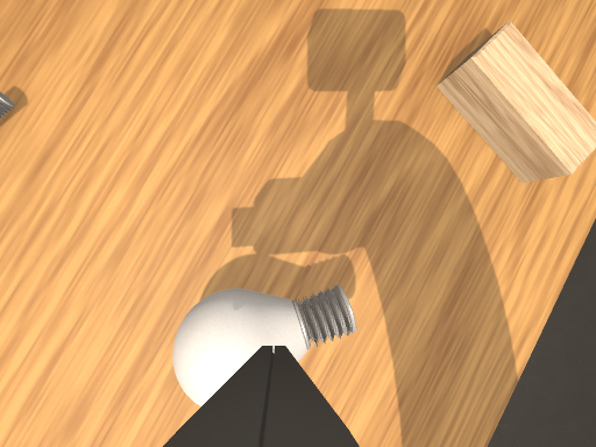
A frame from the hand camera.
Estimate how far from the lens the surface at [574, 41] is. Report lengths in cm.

21.7 cm

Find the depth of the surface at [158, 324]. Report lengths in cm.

18.2 cm

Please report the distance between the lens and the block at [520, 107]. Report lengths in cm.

17.1 cm

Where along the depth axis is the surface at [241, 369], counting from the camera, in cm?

9.8 cm

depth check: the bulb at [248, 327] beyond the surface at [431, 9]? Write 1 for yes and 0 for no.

0

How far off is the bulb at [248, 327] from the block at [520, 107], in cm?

17.7 cm

